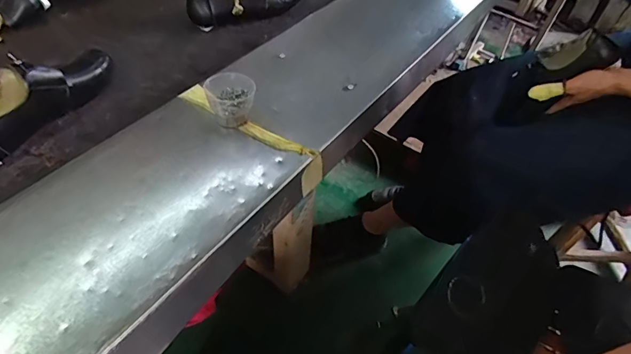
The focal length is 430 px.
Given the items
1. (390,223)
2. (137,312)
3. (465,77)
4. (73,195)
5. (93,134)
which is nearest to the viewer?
(137,312)

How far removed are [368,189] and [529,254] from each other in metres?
0.766

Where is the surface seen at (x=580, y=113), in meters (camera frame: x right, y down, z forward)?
(0.516, -0.124, 0.834)

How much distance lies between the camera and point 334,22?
0.678 m

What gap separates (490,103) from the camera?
0.912 meters

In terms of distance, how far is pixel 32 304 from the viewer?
395mm

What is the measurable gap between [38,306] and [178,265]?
126 mm

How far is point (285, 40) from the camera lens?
0.672 metres

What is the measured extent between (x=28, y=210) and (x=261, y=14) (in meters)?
0.565

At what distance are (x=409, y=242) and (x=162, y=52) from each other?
0.841m

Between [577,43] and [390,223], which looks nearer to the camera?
[577,43]

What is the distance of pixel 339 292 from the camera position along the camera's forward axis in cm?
120.7

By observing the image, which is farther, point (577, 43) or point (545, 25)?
point (545, 25)

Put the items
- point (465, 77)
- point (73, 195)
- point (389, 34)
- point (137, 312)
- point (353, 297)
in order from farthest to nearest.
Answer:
point (353, 297) > point (465, 77) > point (389, 34) > point (73, 195) > point (137, 312)

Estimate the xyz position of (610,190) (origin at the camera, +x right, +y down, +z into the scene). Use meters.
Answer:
(0.641, 0.028, 0.929)

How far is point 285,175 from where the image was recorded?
19.98 inches

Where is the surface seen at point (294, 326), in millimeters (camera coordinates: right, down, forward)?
(-55, 398, 1144)

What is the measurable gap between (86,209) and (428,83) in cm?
134.0

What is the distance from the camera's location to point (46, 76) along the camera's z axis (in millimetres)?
571

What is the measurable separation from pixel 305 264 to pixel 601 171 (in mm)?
710

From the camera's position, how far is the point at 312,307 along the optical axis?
1.172 metres

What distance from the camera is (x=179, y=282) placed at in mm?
413

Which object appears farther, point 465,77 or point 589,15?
point 589,15
